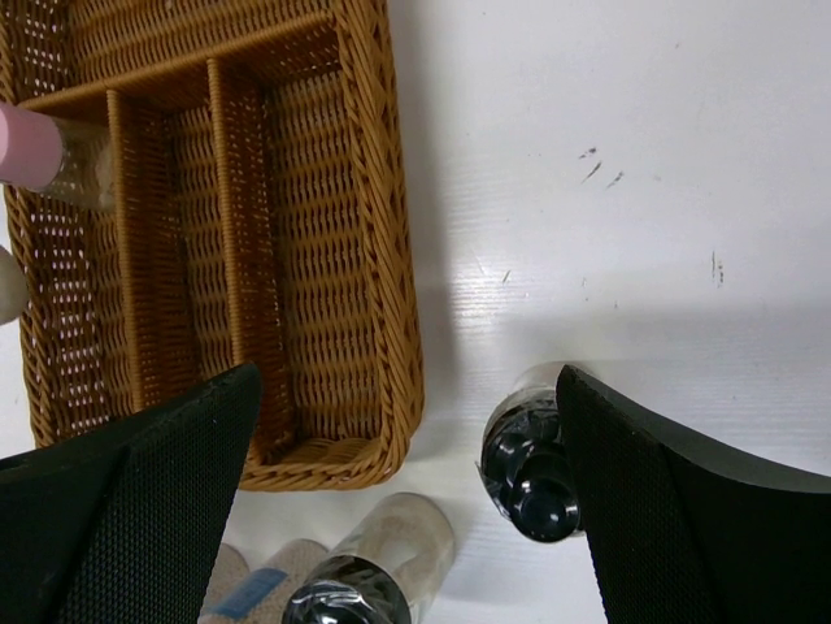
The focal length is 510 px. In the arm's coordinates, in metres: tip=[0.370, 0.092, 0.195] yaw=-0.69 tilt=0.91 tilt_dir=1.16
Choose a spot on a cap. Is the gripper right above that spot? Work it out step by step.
Cap: at (30, 135)
Going straight down, the gripper lands at: (514, 336)
Gap right in the image ~ -0.267 m
Gap up in the image ~ 0.118 m
Image right, in the arm's axes = (cos(yaw), sin(yaw)) = (cos(-0.69), sin(-0.69)) = (0.771, -0.637)
Image up, in the arm's axes = (-sin(yaw), cos(yaw)) = (0.637, 0.771)
Move = gap right * image right + gap up * image up = -0.267 * (0.771, -0.637) + 0.118 * (0.637, 0.771) = (-0.131, 0.261) m
Goal = tip + move = (0.370, 0.092) + (-0.131, 0.261) = (0.239, 0.353) m
Length of the move = sqrt((-0.131)**2 + 0.261**2) = 0.292 m
Lined up (within 0.02 m)? 0.292 >= 0.02, so no
